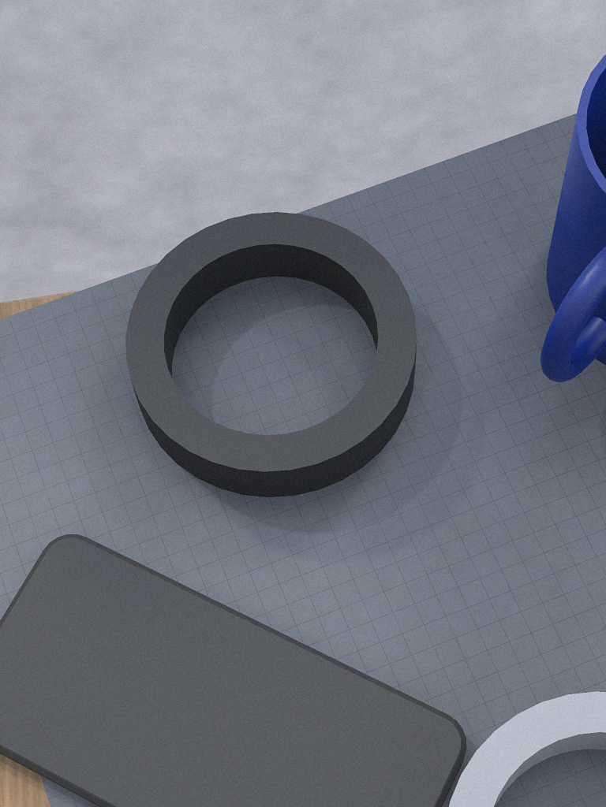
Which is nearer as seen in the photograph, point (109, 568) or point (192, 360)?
point (109, 568)

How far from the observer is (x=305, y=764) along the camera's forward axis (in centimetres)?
51.0

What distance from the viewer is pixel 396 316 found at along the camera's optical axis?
0.56m

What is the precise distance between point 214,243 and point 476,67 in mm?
499

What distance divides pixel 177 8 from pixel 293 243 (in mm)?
402

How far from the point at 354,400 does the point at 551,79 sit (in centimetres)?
56.7

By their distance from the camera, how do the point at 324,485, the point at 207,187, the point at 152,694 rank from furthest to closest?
the point at 207,187 → the point at 324,485 → the point at 152,694

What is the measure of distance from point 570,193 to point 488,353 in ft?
0.25

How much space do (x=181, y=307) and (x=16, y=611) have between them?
0.12 metres

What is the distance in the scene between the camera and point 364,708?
0.52m

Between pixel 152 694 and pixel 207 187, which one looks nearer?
pixel 152 694

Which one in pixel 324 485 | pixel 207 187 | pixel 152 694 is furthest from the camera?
pixel 207 187

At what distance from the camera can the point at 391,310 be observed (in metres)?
0.56

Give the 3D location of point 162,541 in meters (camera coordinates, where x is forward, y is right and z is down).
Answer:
(0.553, -0.049, 0.049)

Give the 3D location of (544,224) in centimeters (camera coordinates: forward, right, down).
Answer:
(60.1, 9.2, -6.8)

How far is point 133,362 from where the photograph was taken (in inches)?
21.89

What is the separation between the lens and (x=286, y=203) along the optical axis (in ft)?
3.74

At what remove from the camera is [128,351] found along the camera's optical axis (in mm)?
558

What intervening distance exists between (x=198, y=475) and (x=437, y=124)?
57.5cm

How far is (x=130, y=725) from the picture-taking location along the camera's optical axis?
0.52 m

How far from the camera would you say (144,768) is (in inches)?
20.14

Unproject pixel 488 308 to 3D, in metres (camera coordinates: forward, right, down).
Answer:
(0.586, 0.069, -0.035)
